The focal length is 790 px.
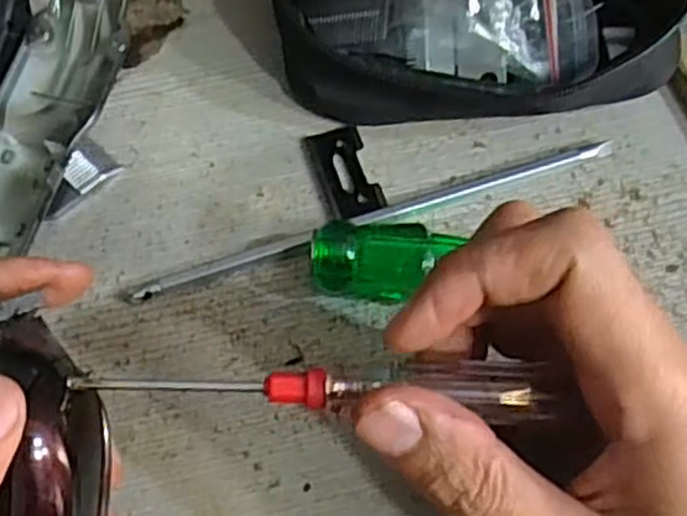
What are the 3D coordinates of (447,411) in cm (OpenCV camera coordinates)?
(2.5, 3.7, 19.2)

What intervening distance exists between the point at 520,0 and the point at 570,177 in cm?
7.0

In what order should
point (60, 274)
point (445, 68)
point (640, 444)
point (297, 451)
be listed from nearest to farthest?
point (640, 444), point (60, 274), point (297, 451), point (445, 68)

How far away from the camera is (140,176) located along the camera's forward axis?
12.14 inches

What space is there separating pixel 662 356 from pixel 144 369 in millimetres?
170

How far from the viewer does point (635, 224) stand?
0.299 meters

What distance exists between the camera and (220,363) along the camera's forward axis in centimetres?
27.3

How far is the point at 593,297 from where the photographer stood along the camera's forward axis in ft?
0.576

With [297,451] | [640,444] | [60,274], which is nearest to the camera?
[640,444]

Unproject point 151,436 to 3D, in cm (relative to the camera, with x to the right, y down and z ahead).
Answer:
(-6.4, 5.9, 26.1)

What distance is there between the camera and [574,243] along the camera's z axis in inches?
6.89

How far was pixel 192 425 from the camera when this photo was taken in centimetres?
26.3

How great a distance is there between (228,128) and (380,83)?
66 mm

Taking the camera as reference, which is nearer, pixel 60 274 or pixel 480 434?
pixel 480 434

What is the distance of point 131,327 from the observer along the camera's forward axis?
27.9cm

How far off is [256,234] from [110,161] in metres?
0.068

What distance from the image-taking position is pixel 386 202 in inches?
11.91

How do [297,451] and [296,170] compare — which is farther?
[296,170]

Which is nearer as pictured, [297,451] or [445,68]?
[297,451]

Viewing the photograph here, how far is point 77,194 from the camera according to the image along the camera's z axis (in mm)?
302

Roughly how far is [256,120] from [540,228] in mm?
170

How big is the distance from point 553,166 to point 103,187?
0.576 ft

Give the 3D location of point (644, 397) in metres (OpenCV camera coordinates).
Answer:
(0.065, 0.030, 0.175)
